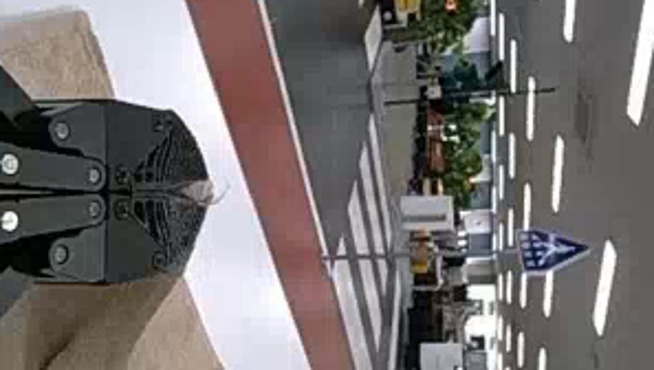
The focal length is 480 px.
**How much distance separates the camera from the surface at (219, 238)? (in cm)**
60.6 cm

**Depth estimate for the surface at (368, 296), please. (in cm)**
566.7 cm

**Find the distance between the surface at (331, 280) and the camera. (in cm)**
430.5 cm

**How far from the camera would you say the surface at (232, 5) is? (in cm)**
270.3 cm

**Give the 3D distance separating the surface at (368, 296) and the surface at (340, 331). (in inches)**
49.9 in

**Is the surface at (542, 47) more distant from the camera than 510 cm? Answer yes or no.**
yes

